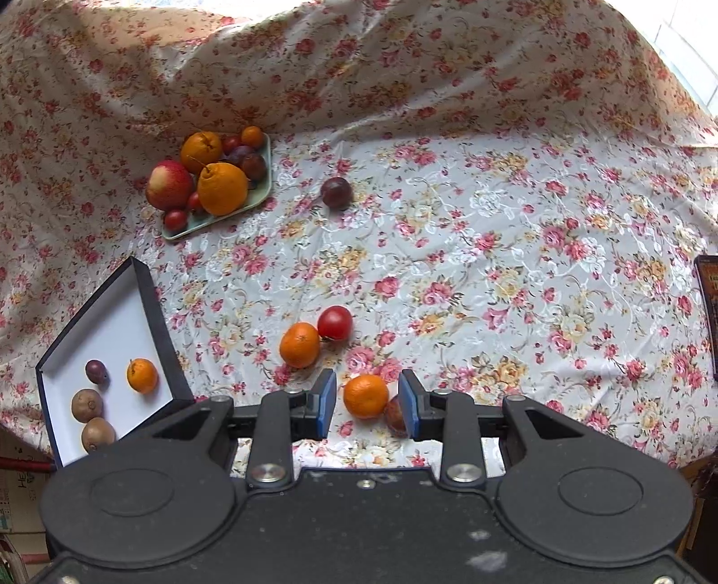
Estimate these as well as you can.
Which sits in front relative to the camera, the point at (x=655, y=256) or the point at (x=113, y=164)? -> the point at (x=655, y=256)
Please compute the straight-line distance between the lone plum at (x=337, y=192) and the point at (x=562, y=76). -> 348 millimeters
